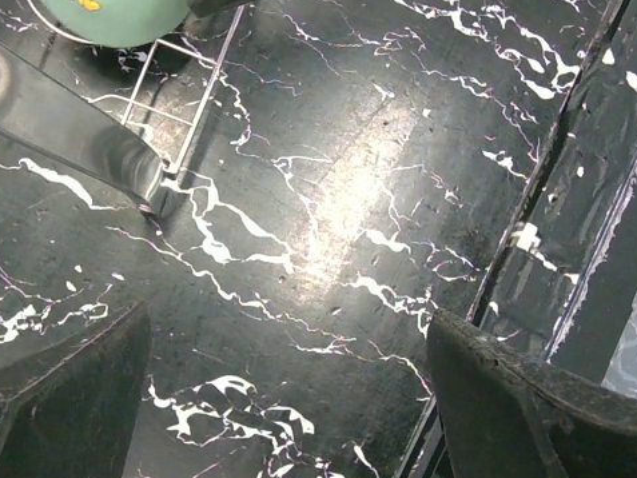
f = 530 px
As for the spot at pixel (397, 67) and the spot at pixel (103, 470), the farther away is the spot at pixel (397, 67).
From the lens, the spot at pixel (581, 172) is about 16.5 inches away.
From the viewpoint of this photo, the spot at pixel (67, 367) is 3.7 inches away.
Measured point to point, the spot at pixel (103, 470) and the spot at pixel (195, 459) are 9.6 inches apart.
